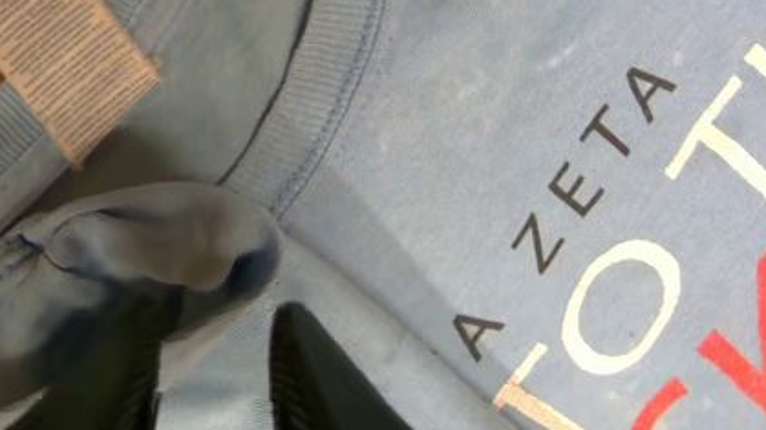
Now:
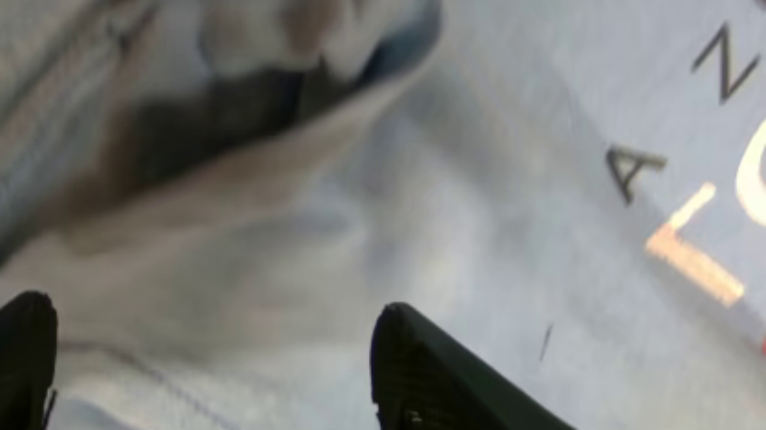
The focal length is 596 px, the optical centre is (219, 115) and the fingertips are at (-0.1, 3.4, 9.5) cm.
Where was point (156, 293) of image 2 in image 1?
out of view
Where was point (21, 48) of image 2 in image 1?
out of view
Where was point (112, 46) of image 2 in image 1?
[26, 246]
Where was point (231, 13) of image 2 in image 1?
[118, 236]
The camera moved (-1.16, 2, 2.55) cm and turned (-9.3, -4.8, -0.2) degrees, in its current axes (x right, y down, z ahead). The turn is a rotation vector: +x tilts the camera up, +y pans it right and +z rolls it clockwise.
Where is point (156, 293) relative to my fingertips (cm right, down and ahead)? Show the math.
In image 1: out of view, so can't triangulate
Estimated depth ≈ 13.5 cm
Right of the camera = (x - centre x) * depth / focal length = (156 - 219) * 13.5 / 596 = -1.4 cm
Down from the camera = (y - centre y) * depth / focal length = (293 - 115) * 13.5 / 596 = 4.0 cm
From the fingertips = (right, down, depth) - fingertips = (-1.4, 4.0, 13.5) - (-0.1, 3.4, 9.5) = (-1.3, 0.6, 4.0) cm
Between the fingers? no
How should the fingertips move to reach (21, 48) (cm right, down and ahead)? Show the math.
In image 1: out of view, so can't triangulate
Estimated depth ≈ 11.6 cm
Right of the camera = (x - centre x) * depth / focal length = (21 - 219) * 11.6 / 596 = -3.9 cm
Down from the camera = (y - centre y) * depth / focal length = (48 - 115) * 11.6 / 596 = -1.3 cm
From the fingertips = (right, down, depth) - fingertips = (-3.9, -1.3, 11.6) - (-0.1, 3.4, 9.5) = (-3.8, -4.7, 2.1) cm
Between the fingers? no
